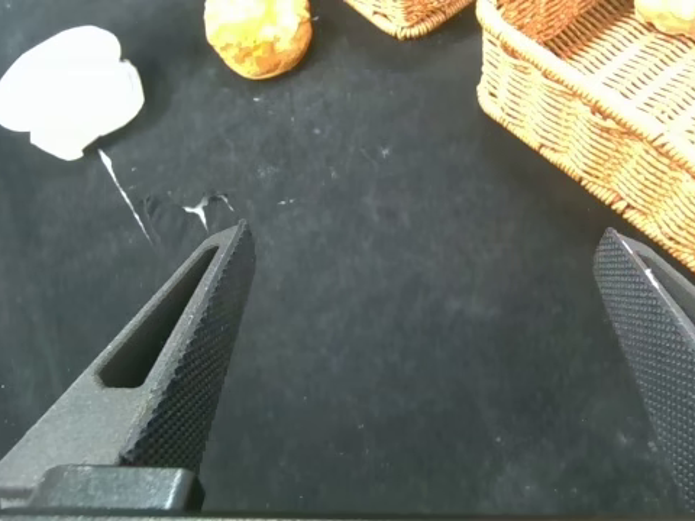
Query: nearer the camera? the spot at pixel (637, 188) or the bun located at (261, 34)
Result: the spot at pixel (637, 188)
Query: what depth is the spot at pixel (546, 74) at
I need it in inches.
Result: 9.1 inches
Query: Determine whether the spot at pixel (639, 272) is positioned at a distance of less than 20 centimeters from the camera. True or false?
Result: true
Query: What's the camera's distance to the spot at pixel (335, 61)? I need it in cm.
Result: 36.1 centimeters
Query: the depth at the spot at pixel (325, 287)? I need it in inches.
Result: 11.0 inches
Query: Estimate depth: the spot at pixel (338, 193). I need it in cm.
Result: 30.6 centimeters
